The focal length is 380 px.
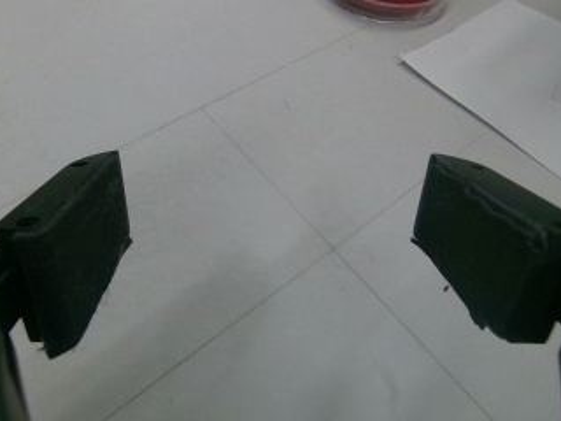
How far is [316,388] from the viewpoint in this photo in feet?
0.400

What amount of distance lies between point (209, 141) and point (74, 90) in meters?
0.073

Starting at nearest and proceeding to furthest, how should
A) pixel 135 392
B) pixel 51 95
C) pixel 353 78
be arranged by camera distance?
pixel 135 392
pixel 51 95
pixel 353 78

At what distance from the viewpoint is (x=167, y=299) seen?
5.12 inches

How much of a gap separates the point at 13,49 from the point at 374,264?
0.677ft

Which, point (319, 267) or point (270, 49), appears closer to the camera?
point (319, 267)

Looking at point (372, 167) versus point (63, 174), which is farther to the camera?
point (372, 167)

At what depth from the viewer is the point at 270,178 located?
0.531ft

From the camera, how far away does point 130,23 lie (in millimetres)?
205

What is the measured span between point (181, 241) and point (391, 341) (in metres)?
0.083

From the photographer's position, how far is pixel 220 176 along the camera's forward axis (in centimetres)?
15.9

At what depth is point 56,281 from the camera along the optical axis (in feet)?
0.226

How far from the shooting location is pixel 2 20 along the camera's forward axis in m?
0.195

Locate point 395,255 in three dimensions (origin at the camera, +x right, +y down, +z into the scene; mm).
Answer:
(44, 17, 150)

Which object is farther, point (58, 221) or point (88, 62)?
point (88, 62)

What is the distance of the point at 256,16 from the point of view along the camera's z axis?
0.219m

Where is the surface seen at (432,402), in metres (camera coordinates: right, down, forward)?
(0.048, 0.061, 0.125)

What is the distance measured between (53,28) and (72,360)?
0.178 meters

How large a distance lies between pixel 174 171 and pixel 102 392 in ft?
0.284

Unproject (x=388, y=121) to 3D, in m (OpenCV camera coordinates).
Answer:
(0.051, -0.042, 0.187)

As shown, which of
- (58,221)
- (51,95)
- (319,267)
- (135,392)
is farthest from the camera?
(51,95)

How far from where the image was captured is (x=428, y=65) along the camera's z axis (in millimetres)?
210

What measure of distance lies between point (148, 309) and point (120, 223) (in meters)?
0.043
